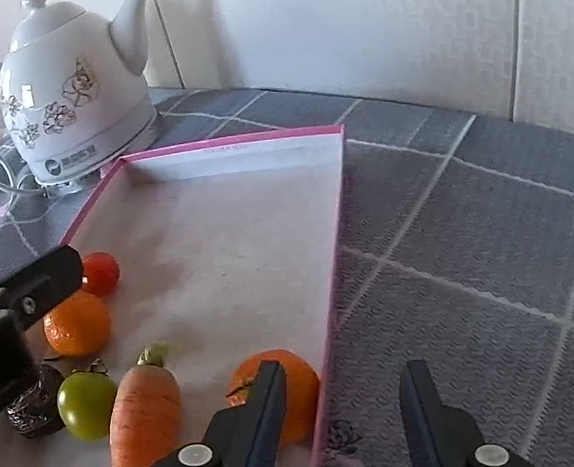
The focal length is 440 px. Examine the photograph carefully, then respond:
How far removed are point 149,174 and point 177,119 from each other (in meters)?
0.120

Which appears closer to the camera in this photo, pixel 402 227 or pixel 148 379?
pixel 148 379

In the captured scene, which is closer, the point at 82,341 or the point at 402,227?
the point at 82,341

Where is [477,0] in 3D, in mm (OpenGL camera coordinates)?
(140, 183, -279)

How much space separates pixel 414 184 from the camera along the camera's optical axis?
0.282 m

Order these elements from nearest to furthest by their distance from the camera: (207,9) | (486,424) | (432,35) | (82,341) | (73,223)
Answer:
(486,424) → (82,341) → (73,223) → (432,35) → (207,9)

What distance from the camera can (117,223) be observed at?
0.327 m

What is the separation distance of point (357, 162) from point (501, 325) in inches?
6.52

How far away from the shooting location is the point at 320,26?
37.5 cm

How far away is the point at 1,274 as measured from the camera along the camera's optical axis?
0.963 feet

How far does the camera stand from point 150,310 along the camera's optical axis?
0.252 m

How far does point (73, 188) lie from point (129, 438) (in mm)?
300

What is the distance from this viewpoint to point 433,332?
0.199 meters

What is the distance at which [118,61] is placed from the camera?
369 mm

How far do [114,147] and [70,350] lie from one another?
0.231 meters

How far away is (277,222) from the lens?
28.3 cm

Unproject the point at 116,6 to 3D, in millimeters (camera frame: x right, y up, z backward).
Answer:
(-235, 300, -495)

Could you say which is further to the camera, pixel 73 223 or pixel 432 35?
pixel 432 35

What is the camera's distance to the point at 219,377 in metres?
0.207

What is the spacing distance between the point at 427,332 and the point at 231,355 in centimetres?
9.8

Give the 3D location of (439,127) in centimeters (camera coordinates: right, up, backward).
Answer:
(11.9, 8.6, -32.6)

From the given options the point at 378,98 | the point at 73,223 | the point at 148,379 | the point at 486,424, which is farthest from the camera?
the point at 378,98

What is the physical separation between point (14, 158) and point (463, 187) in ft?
1.722
